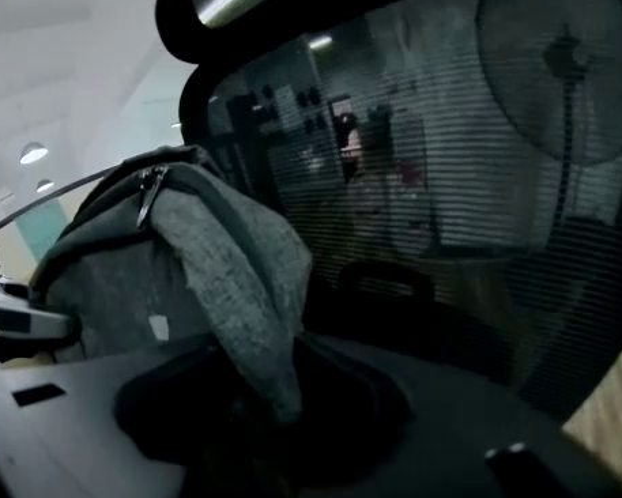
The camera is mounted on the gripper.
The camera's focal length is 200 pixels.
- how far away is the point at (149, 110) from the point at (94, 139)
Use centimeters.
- 133.4 cm
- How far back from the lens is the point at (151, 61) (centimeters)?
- 117.7 cm
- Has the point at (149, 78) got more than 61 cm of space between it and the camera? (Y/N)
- Y
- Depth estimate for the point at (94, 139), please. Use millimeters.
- 2203 mm
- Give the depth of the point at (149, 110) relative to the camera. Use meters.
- 2.392 m
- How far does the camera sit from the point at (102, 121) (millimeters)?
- 1891 mm
